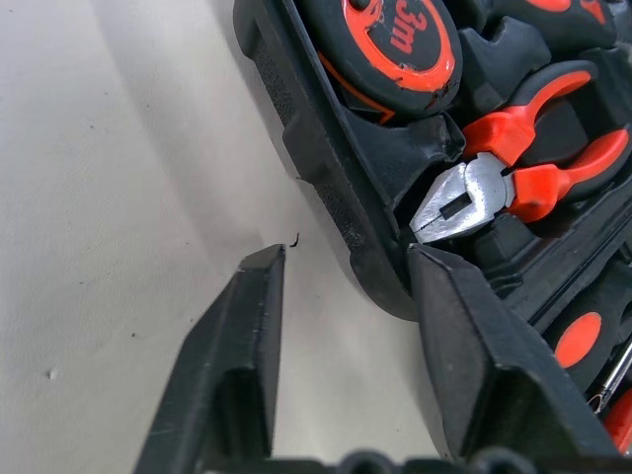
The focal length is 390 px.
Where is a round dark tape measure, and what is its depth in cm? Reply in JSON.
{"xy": [391, 51], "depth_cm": 11.0}
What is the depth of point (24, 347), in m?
0.092
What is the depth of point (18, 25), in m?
0.104
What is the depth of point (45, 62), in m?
0.106
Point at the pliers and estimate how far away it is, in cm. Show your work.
Location: (475, 190)
Endpoints: (485, 117), (544, 216)
Size in the image = √((544 - 485)² + (216 - 117)²) = 115 px
Real size ≈ 4.0 cm
Depth = focal length · real size / size in the image = 390 · 4.0 / 115 = 13.6 cm
